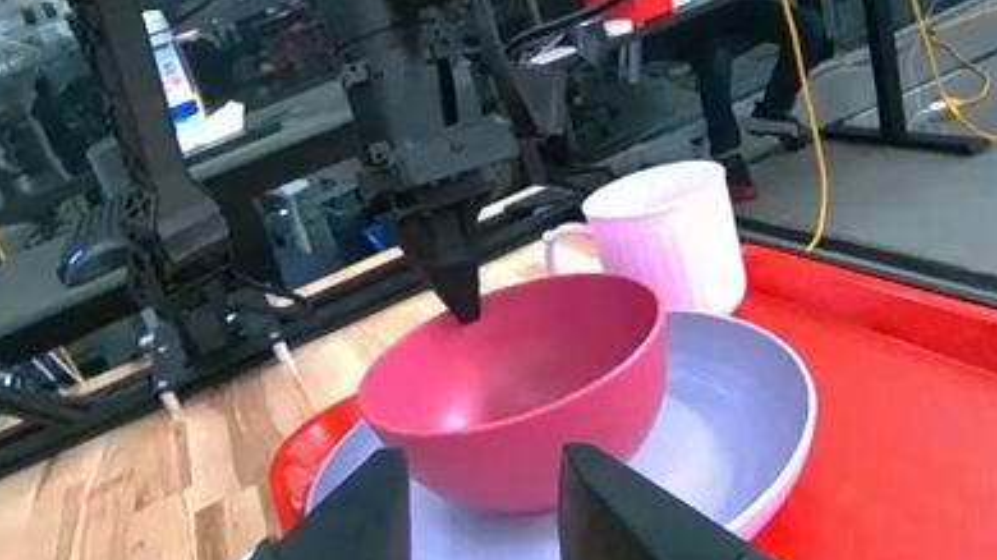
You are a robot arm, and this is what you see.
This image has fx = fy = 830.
jaw tips to the white mug at pixel 668,233 forward along the gripper's pointing direction (cm) = 38
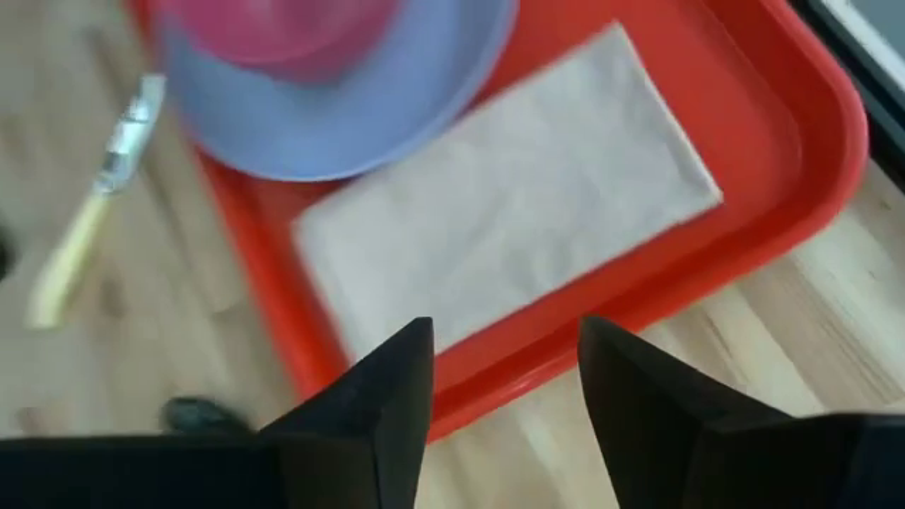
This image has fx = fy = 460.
jaw tips to the napkin at pixel 494,225 forward along the gripper's pointing direction (cm) = 17
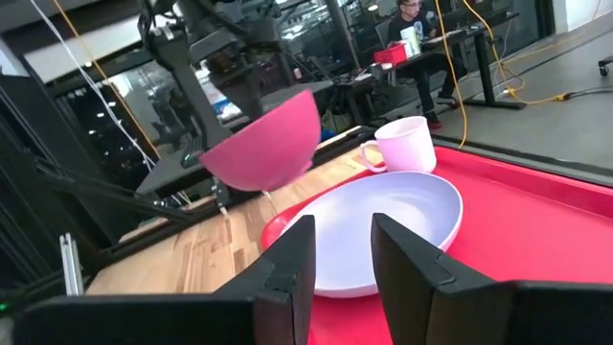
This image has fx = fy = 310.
jaw tips to the pink mug at pixel 407,144 forward along the gripper's pointing direction (cm) = 38
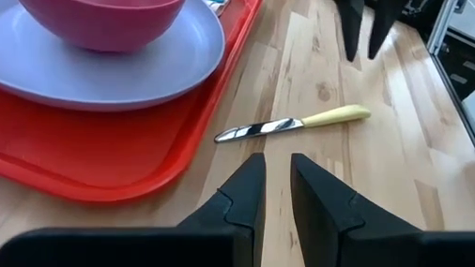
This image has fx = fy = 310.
jaw tips to the knife at pixel 294,124 forward along the gripper's pointing direction (cm) = 22
